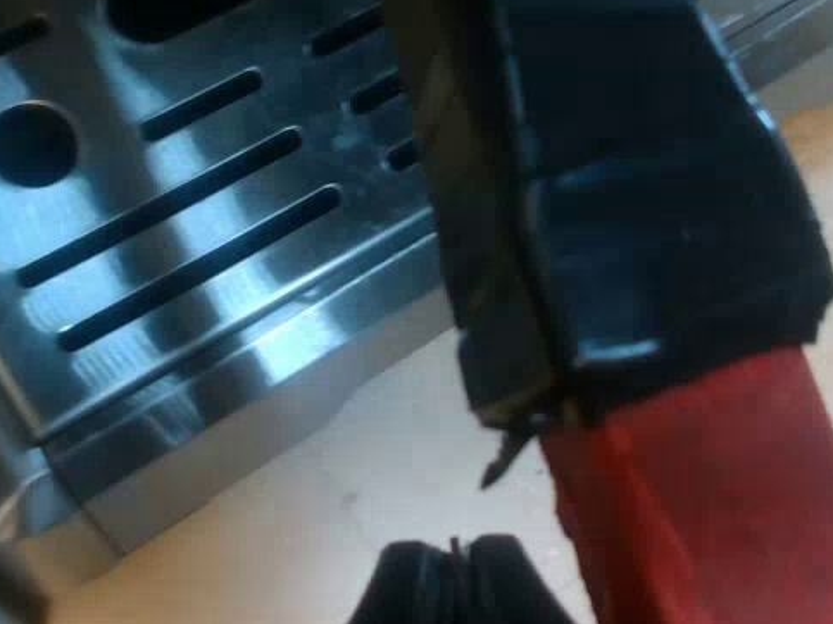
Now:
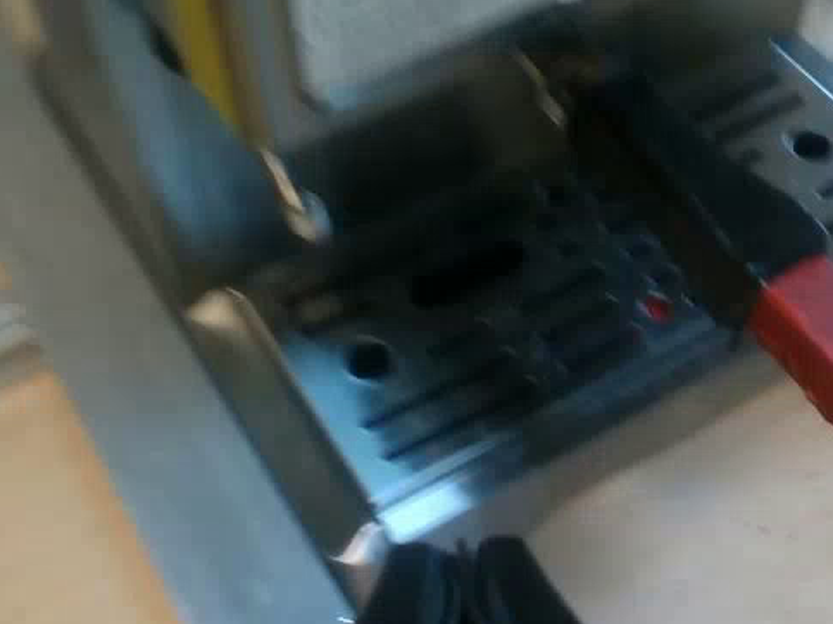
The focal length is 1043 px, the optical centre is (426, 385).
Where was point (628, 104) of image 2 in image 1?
out of view
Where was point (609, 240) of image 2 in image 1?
out of view
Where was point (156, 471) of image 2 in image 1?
out of view
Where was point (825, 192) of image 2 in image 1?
out of view
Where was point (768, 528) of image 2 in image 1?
hidden
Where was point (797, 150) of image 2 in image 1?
out of view
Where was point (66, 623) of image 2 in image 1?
out of view
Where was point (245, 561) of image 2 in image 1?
out of view
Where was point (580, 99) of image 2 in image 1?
out of view
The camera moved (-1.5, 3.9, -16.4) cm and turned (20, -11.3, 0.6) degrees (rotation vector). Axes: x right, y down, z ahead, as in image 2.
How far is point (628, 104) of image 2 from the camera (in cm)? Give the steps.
In image 1: out of view, so can't triangulate
Depth ≈ 26.4 cm
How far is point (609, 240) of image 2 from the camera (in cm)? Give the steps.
In image 1: out of view, so can't triangulate
Depth ≈ 42.4 cm
